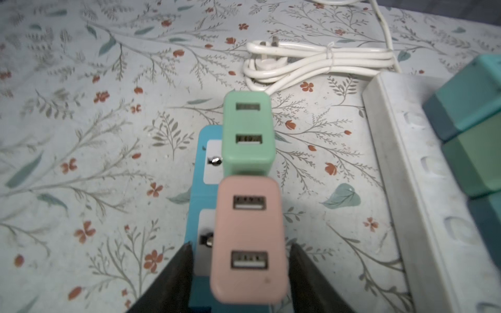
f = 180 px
the depth move for the glossy blue power strip at <204, 192> to reach the pink charger at <249, 279>, relative to the camera, is closer
Carrying the long white power strip at <441, 234> to the pink charger at <249, 279> means a horizontal move to the left in the frame.
Since the long white power strip at <441, 234> won't move, the glossy blue power strip at <204, 192> must go to the right in the image to meet it.
Pushing the pink charger at <249, 279> to the long white power strip at <441, 234> moves it, in depth from the camera, farther
Vertical direction of the pink charger at <249, 279> from the glossy blue power strip at <204, 192> in the frame: down
